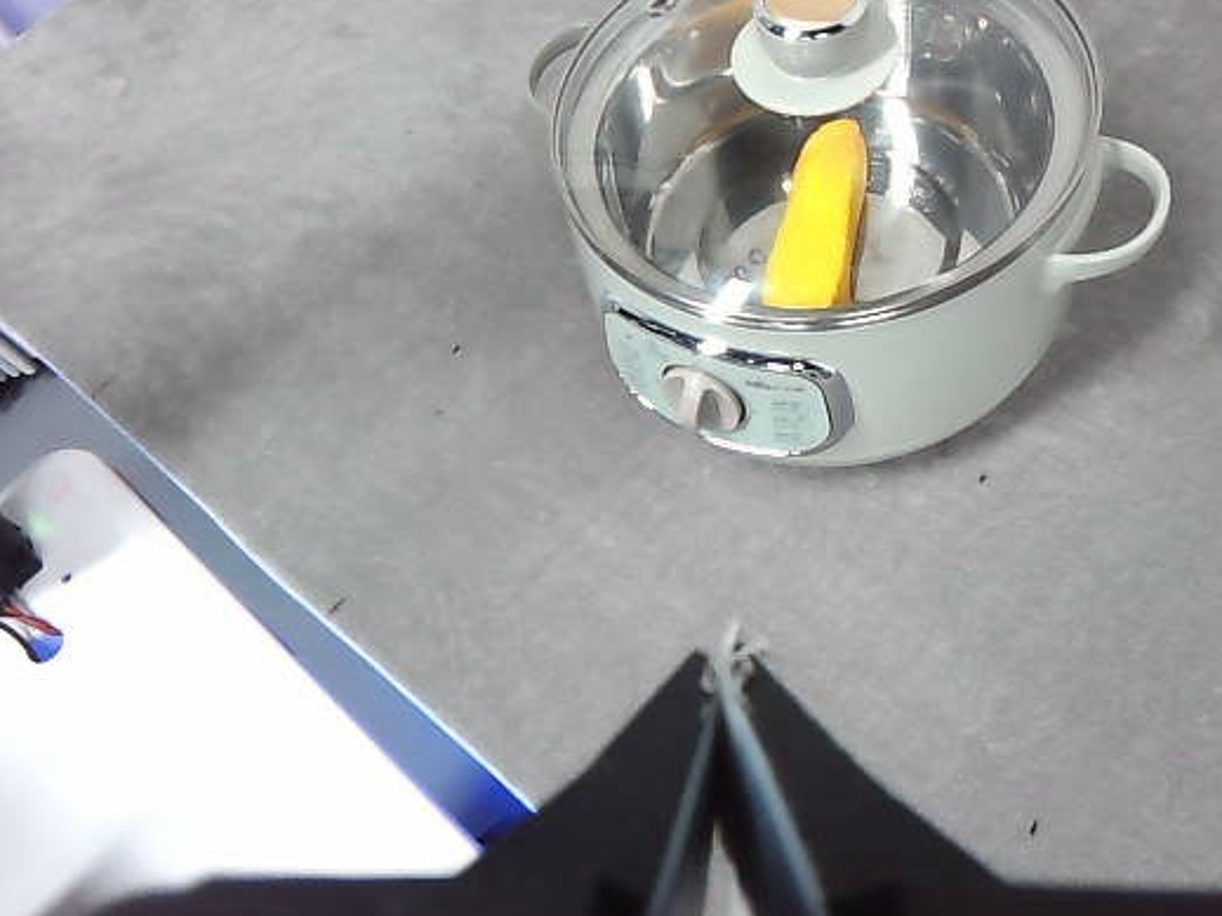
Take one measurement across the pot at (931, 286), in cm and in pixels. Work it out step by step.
Actual size ≈ 24.0 cm
Opposite edges: (600, 320), (1087, 42)
Apparent size = √((1087 − 600)² + (320 − 42)²) = 561 px
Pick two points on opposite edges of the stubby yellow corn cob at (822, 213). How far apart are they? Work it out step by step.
Actual size ≈ 3.6 cm
Opposite edges: (786, 209), (861, 218)
Apparent size = √((861 − 786)² + (218 − 209)²) = 76 px
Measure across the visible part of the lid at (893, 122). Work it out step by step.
Actual size ≈ 23.7 cm
Opposite edges: (554, 122), (1096, 122)
Apparent size = 1096 − 554 = 542 px
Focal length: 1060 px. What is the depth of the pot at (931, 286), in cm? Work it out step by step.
Distance = focal length × actual size / apparent size = 1060 × 24.0 / 561 = 45.3 cm
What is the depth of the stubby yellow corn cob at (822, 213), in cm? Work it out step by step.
Distance = focal length × actual size / apparent size = 1060 × 3.6 / 76 = 50.2 cm
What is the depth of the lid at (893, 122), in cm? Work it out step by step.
Distance = focal length × actual size / apparent size = 1060 × 23.7 / 542 = 46.4 cm
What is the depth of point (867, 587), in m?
0.504
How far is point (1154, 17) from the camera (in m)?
0.644
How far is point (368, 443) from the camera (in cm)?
57.5
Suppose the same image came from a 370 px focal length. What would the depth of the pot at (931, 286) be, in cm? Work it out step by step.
Distance = focal length × actual size / apparent size = 370 × 24.0 / 561 = 15.8 cm
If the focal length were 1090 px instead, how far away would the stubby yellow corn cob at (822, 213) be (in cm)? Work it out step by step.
Distance = focal length × actual size / apparent size = 1090 × 3.6 / 76 = 51.6 cm
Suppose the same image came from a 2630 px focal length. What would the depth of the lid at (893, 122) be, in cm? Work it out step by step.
Distance = focal length × actual size / apparent size = 2630 × 23.7 / 542 = 115.0 cm
